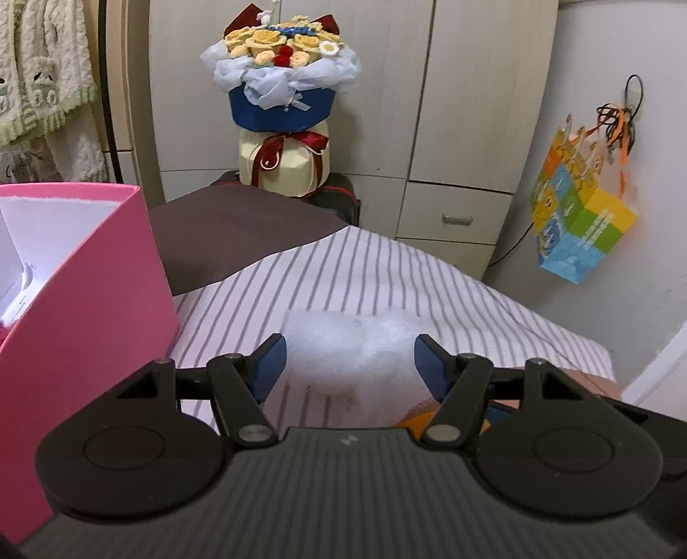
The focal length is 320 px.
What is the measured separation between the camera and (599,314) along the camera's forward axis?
0.47 meters

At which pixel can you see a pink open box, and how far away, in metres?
(86, 323), 0.104 metres

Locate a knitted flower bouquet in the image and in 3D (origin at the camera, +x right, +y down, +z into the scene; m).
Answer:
(284, 86), at (-0.095, -0.271, 0.427)

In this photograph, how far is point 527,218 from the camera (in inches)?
32.95

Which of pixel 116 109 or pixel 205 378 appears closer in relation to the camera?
pixel 205 378

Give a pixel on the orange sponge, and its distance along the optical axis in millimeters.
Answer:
[412, 419], 166 millimeters

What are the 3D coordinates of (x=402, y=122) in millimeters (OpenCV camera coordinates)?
(137, -350, 726)

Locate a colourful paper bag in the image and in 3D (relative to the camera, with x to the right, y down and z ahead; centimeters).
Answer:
[580,215], at (38.0, -8.1, 41.6)

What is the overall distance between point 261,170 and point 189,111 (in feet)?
1.10

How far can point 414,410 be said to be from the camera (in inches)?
6.87

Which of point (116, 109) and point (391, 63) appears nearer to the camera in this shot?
point (391, 63)

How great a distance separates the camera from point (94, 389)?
4.16 inches

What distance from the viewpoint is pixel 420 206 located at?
878mm

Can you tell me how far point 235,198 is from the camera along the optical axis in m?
0.35

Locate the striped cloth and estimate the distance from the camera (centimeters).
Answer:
(387, 275), 29.0 centimeters

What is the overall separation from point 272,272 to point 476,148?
72.7cm

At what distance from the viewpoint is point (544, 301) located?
2.245 feet

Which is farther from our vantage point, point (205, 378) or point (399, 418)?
point (399, 418)

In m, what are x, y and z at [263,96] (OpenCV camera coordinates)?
(-0.124, -0.251, 0.421)

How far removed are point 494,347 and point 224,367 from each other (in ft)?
0.67

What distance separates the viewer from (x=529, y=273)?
2.563ft

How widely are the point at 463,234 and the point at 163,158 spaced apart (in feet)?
2.98
